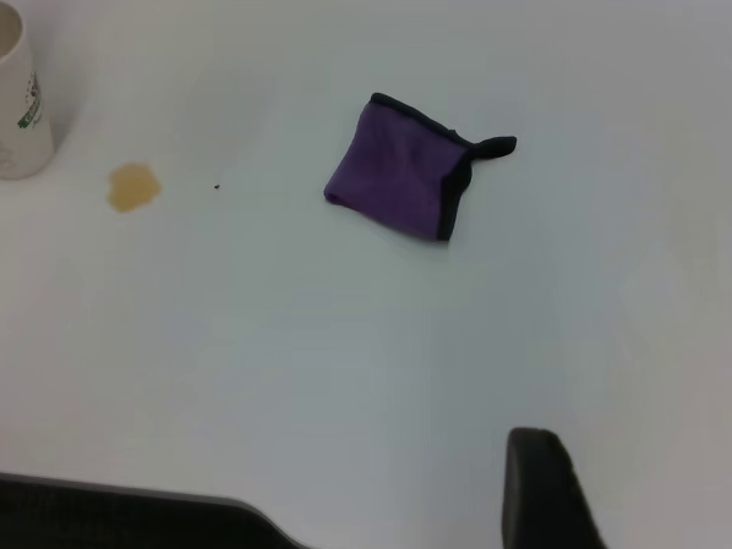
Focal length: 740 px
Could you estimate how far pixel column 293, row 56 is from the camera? Around 0.670 m.
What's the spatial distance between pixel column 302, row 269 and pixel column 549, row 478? Around 0.461 m.
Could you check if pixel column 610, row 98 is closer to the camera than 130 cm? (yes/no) Yes.
